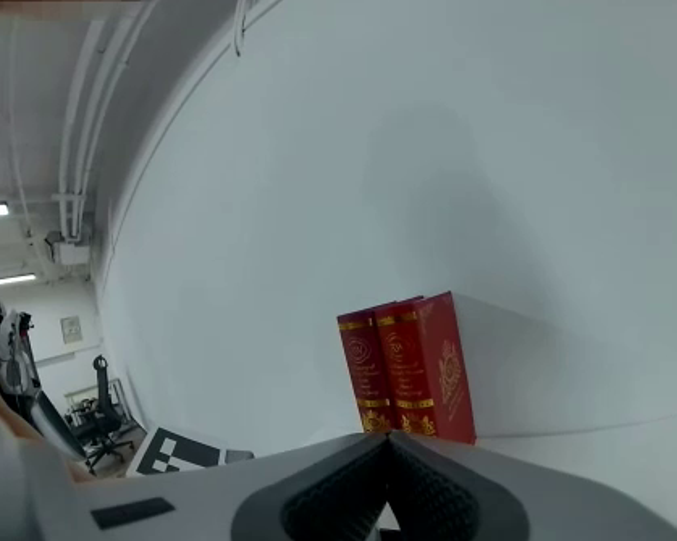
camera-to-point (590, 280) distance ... 231 mm.
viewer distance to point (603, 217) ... 220 mm.
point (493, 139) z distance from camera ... 315 mm.
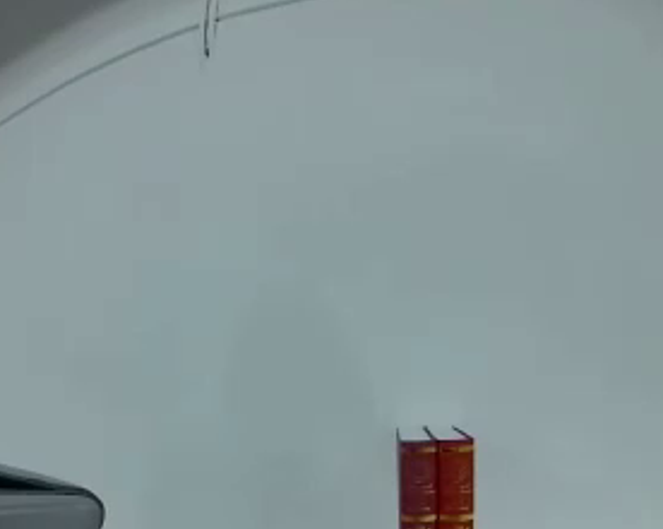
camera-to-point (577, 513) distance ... 493 mm.
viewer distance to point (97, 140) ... 912 mm.
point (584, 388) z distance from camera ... 569 mm.
